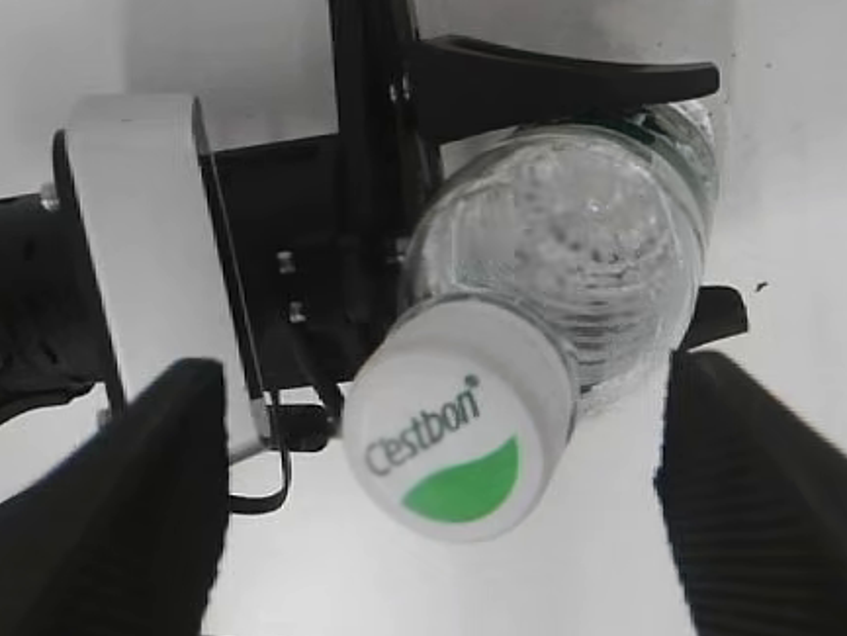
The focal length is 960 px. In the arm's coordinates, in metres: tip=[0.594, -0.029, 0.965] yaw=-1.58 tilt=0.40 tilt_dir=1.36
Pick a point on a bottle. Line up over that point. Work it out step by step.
Bottle: at (554, 265)
Going straight down, the gripper lands at: (478, 381)
Gap right in the picture: about -0.004 m
Gap up in the picture: about -0.004 m
Picture right, in the arm's axes = (cos(yaw), sin(yaw)) = (cos(-1.58), sin(-1.58)) = (-0.009, -1.000)
Picture up, in the arm's axes = (-sin(yaw), cos(yaw)) = (1.000, -0.009)
Move = gap right * picture right + gap up * picture up = -0.004 * (-0.009, -1.000) + (-0.004) * (1.000, -0.009) = (-0.004, 0.004) m
Goal = tip + move = (0.594, -0.029) + (-0.004, 0.004) = (0.590, -0.025) m
Length of the move = sqrt((-0.004)^2 + 0.004^2) = 0.006 m
Lined up already (within 0.02 m)? 0.006 < 0.02, so yes
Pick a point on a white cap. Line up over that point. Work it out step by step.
White cap: at (458, 415)
Going straight down, the gripper lands at: (478, 381)
Gap right in the picture: about -0.002 m
Gap up in the picture: about -0.005 m
Picture right, in the arm's axes = (cos(yaw), sin(yaw)) = (cos(-1.58), sin(-1.58)) = (-0.009, -1.000)
Picture up, in the arm's axes = (-sin(yaw), cos(yaw)) = (1.000, -0.009)
Move = gap right * picture right + gap up * picture up = -0.002 * (-0.009, -1.000) + (-0.005) * (1.000, -0.009) = (-0.005, 0.002) m
Goal = tip + move = (0.594, -0.029) + (-0.005, 0.002) = (0.589, -0.027) m
Length of the move = sqrt((-0.005)^2 + 0.002^2) = 0.005 m
Lined up already (within 0.02 m)? 0.005 < 0.02, so yes
